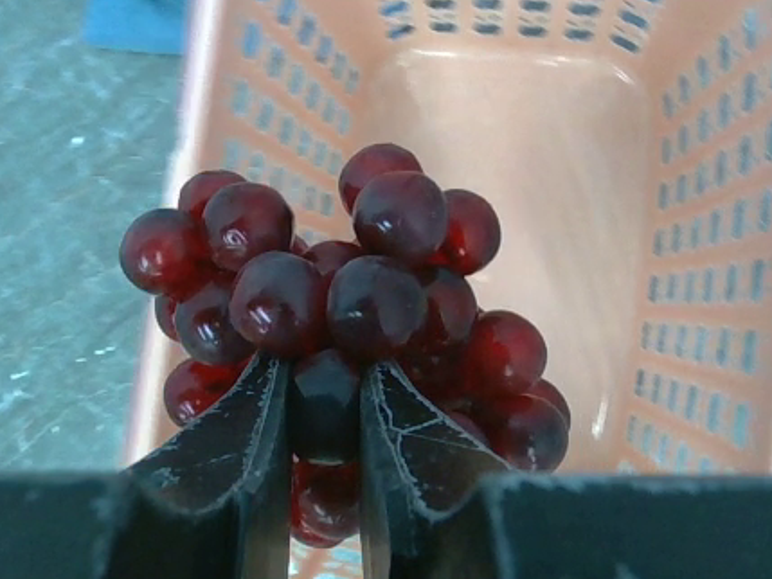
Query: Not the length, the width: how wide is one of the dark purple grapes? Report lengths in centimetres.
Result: One of the dark purple grapes has a width of 1.8 centimetres.
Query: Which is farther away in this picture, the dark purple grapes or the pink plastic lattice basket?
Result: Comparing the dark purple grapes with the pink plastic lattice basket, the object at greater depth is the pink plastic lattice basket.
